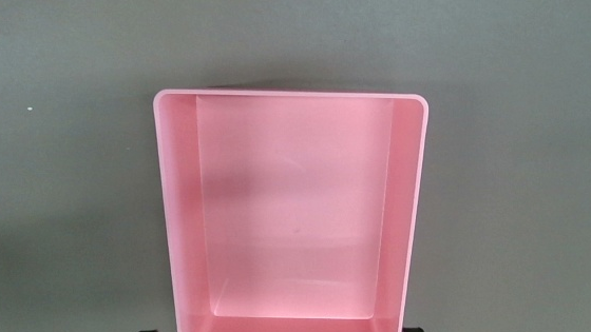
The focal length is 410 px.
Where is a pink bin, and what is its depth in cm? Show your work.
Position in the image: (174, 239)
Edges: (167, 234), (413, 237)
Span in pixels = √((413 − 167)² + (237 − 234)²) = 246 px
Real span ≈ 24.1 cm
Distance from the camera = focal length × real span ÷ span in pixels = 410 × 24.1 ÷ 246 = 40.2 cm
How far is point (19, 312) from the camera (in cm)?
54.4
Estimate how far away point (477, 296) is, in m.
0.535
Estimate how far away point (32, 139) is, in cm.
46.5
